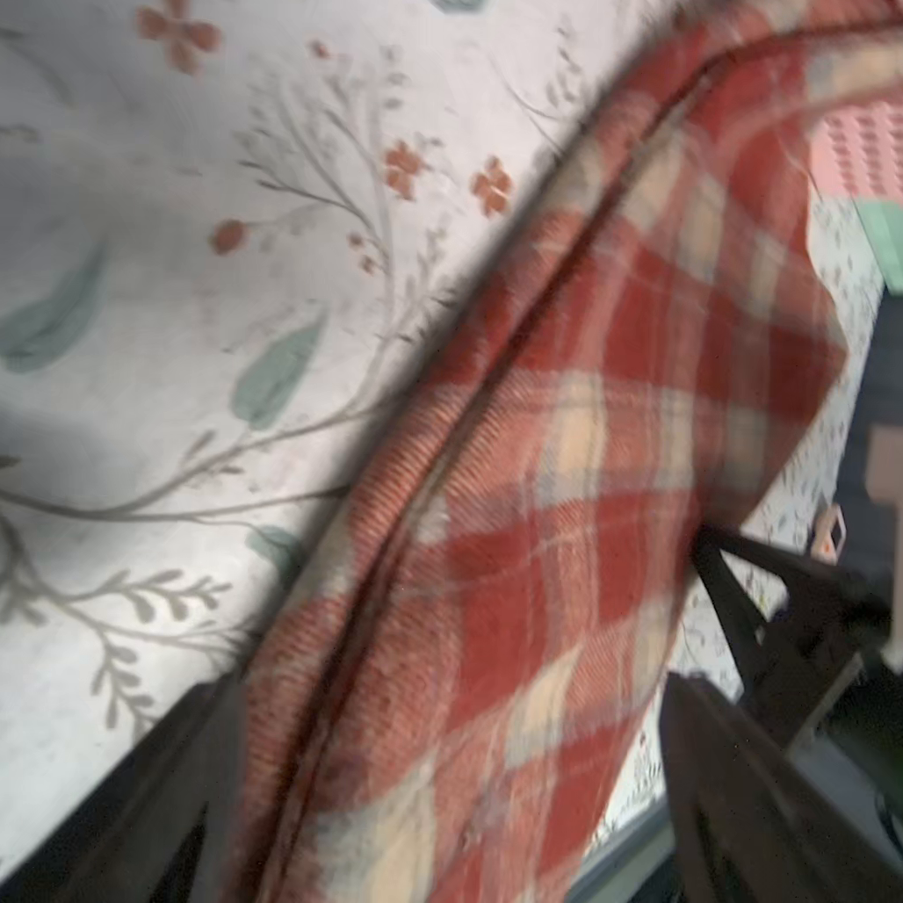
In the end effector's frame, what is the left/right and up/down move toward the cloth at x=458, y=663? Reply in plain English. In the gripper frame, pointing the fingers straight at the cloth at x=458, y=663 calls for a shift of 0.004m to the right and 0.056m down.
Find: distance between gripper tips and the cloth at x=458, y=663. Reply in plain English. The distance from the fingertips to the cloth at x=458, y=663 is 0.077m.
